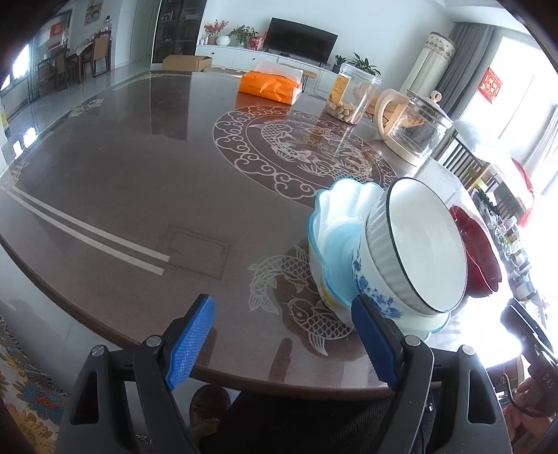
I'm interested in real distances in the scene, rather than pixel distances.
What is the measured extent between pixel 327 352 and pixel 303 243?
0.352ft

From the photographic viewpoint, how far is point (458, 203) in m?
0.47

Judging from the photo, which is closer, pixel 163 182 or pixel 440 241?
pixel 440 241

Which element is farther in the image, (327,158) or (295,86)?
(295,86)

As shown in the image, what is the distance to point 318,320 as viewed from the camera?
0.17 m

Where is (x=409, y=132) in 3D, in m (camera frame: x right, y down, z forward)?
(0.329, -0.279, 0.434)

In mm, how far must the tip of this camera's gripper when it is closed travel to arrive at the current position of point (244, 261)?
66

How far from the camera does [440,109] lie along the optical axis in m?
0.36

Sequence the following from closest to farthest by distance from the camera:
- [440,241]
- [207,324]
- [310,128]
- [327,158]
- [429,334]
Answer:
[207,324], [429,334], [440,241], [327,158], [310,128]

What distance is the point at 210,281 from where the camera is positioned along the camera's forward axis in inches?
6.53

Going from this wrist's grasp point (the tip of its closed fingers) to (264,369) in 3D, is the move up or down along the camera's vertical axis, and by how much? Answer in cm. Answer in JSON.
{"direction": "down", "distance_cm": 6.1}

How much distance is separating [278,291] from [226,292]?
44 millimetres

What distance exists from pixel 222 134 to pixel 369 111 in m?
1.89

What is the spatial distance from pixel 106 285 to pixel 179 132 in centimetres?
24.7

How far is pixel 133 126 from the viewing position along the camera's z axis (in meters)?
0.26

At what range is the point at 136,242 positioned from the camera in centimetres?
16.3

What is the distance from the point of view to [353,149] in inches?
15.32

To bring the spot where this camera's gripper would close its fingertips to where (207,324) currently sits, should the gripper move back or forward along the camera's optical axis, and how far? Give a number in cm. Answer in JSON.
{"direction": "back", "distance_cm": 3.0}

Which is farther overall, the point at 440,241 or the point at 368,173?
the point at 368,173

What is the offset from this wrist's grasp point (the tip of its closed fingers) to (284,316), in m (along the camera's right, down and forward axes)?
(0.002, 0.027, 0.036)

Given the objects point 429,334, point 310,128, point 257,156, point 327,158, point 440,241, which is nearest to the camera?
point 429,334

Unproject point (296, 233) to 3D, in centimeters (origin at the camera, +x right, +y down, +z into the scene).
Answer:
(1.4, -0.7, 22.0)

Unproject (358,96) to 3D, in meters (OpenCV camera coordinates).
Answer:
(0.192, -0.362, 0.429)

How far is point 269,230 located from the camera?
0.21 meters

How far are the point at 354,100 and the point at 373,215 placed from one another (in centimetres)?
45.9

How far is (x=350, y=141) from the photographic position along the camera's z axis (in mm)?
411

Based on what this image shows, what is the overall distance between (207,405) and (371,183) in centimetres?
60.1
